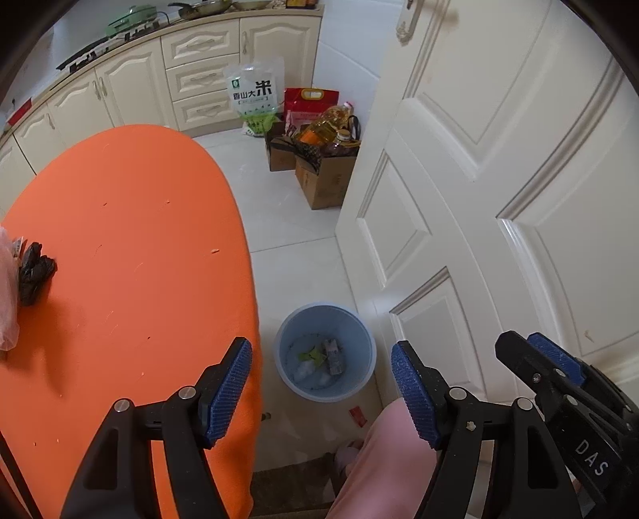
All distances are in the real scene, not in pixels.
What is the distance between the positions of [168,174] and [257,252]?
840 millimetres

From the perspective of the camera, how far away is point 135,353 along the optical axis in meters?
0.134

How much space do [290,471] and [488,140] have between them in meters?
1.023

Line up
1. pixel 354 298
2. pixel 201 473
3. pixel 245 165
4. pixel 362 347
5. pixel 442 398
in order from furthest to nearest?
pixel 245 165, pixel 354 298, pixel 362 347, pixel 442 398, pixel 201 473

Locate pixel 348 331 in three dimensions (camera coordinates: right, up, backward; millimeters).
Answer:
(77, -144, -747)

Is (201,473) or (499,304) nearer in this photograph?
(201,473)

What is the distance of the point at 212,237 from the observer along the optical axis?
0.590 ft

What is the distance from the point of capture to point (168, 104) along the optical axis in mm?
1010

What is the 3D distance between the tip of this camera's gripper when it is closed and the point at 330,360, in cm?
73.2

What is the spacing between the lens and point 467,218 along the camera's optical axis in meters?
0.350

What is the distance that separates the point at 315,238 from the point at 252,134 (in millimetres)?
854

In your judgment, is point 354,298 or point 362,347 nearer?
point 362,347

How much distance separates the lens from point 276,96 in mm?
1128

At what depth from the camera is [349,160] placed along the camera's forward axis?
0.912 m

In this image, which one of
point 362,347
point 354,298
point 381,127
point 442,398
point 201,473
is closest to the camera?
point 201,473

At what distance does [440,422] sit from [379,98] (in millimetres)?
671

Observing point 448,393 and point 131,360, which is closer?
point 448,393

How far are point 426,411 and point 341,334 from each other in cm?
73.1

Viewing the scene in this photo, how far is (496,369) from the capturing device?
31.4 centimetres

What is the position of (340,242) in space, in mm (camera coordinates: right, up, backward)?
(72, 171, -1061)

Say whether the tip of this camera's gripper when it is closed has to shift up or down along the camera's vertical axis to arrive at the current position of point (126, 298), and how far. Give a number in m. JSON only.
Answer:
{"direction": "up", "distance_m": 0.023}

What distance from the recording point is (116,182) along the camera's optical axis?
0.197 m

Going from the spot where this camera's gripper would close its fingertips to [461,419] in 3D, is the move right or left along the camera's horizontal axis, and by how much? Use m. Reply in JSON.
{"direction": "right", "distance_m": 0.044}

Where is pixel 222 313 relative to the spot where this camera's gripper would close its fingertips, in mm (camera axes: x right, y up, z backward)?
(-65, 15, -26)

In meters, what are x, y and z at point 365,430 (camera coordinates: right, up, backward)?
(0.152, -0.529, -0.797)

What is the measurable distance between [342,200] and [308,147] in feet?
1.043

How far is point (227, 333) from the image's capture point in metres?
0.151
